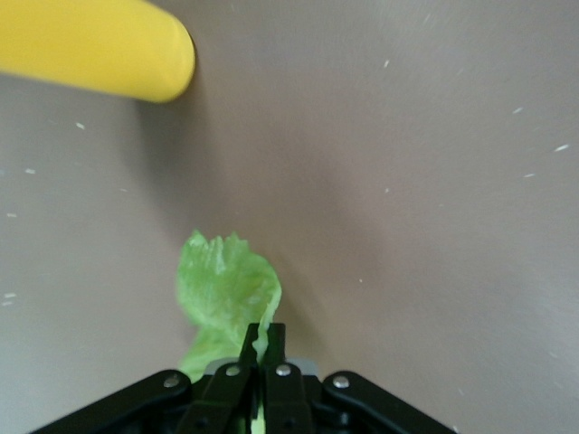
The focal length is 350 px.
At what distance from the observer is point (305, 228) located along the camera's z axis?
190 mm

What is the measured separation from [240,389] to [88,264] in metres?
0.19

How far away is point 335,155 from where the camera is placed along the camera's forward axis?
178mm

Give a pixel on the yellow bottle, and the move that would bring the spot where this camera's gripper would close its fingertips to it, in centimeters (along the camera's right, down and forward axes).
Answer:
(91, 46), offset (-6.6, -12.6, -3.0)

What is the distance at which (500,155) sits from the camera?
0.15 meters

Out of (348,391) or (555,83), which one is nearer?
(348,391)

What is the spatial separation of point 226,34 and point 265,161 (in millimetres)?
70

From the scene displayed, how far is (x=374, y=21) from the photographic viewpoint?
161 millimetres

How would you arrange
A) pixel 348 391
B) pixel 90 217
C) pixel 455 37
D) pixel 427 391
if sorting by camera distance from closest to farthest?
1. pixel 348 391
2. pixel 455 37
3. pixel 427 391
4. pixel 90 217

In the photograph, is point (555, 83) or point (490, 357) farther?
point (490, 357)

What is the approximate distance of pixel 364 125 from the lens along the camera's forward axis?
0.17 metres

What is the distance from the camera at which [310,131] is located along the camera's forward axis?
180 millimetres

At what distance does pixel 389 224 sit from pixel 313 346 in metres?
0.08

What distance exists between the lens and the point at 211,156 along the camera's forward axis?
201 millimetres

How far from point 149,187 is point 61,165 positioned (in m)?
0.08

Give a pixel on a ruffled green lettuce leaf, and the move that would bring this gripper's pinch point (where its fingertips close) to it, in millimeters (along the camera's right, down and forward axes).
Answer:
(227, 286), offset (-23, -24, 21)

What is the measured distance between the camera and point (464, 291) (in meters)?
0.17

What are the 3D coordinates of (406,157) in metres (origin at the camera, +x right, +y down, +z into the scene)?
(0.055, -0.029, 0.167)

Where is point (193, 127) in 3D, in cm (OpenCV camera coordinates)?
(-5.7, -5.2, 20.2)
